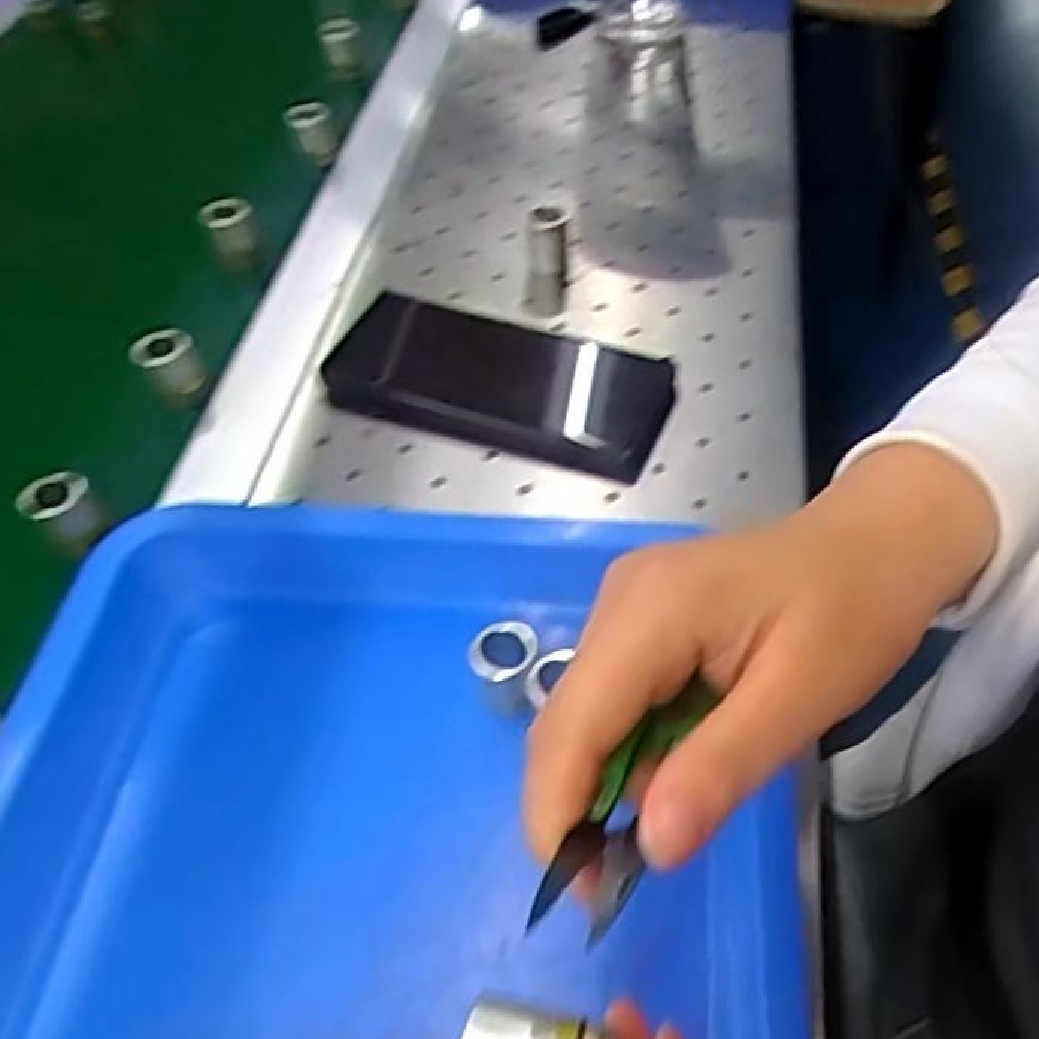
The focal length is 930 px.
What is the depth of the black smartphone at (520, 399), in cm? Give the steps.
Opposite edges: (337, 341), (664, 428)
Physical span across the view ~ 16.6 cm
Span in pixels = sqrt((664 - 337)**2 + (428 - 341)**2) = 338 px
Distance from the camera = focal length * physical span / span in pixels = 930 * 16.6 / 338 = 45.7 cm
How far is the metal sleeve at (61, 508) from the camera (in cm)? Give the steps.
Opposite edges: (33, 480), (98, 539)
Physical span across the view ~ 3.7 cm
Span in pixels = sqrt((98 - 33)**2 + (539 - 480)**2) = 88 px
Distance from the camera = focal length * physical span / span in pixels = 930 * 3.7 / 88 = 39.1 cm
